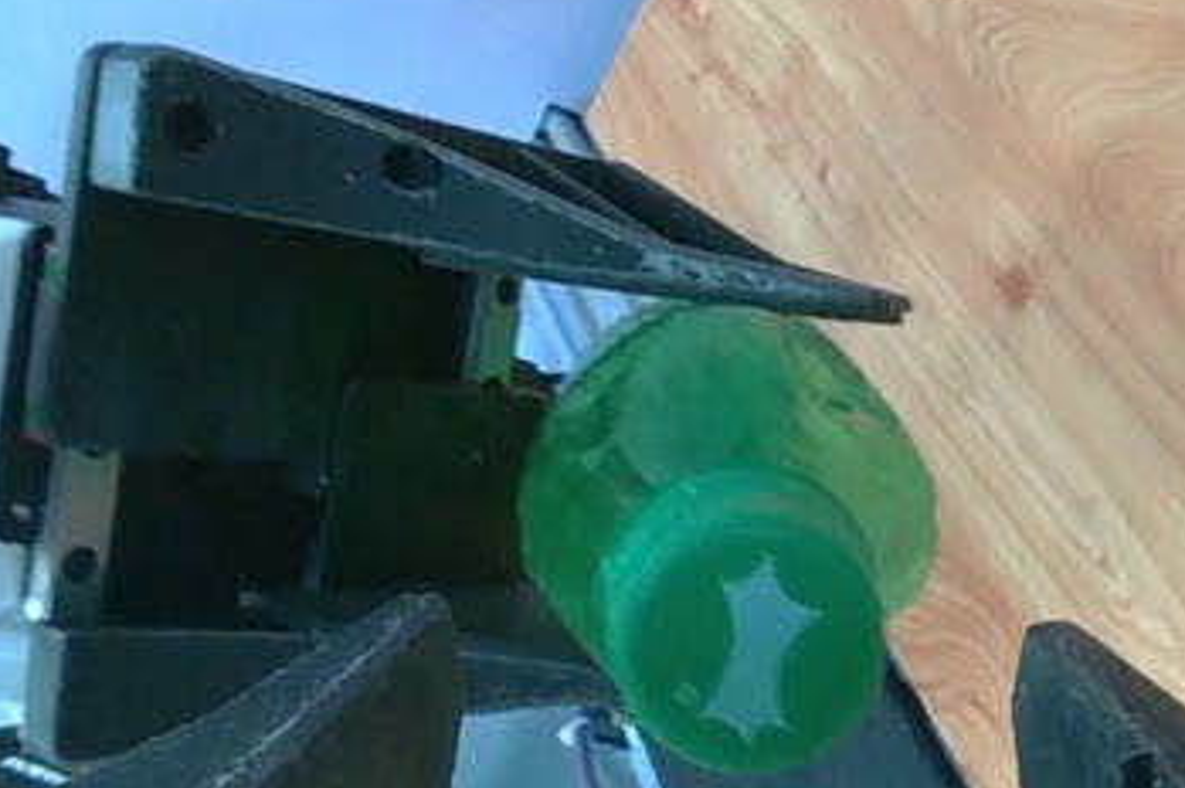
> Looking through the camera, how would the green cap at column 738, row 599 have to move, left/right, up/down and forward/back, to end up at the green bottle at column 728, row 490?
Left: 0.1 centimeters, up: 1.1 centimeters, forward: 0.4 centimeters
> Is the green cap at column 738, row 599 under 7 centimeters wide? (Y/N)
Y
